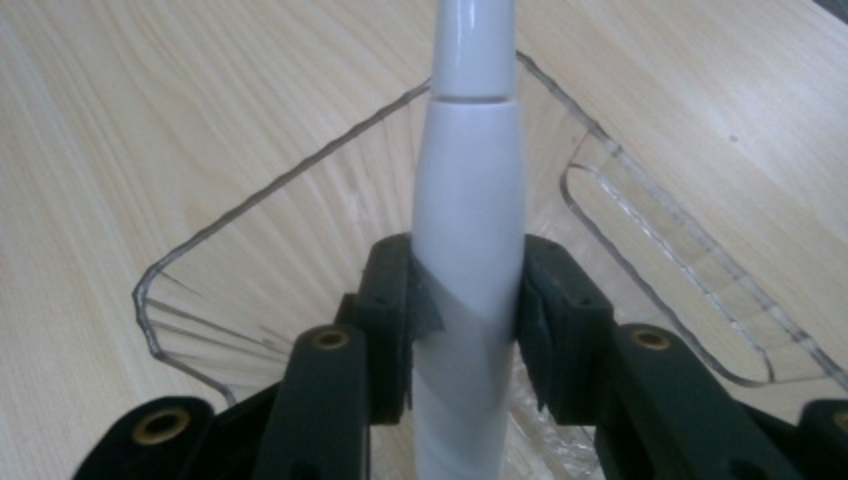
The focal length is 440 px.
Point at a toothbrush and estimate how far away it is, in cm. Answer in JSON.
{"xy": [469, 177], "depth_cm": 8.0}
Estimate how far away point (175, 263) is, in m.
0.20
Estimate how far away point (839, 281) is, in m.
0.19
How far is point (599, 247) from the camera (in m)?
0.20
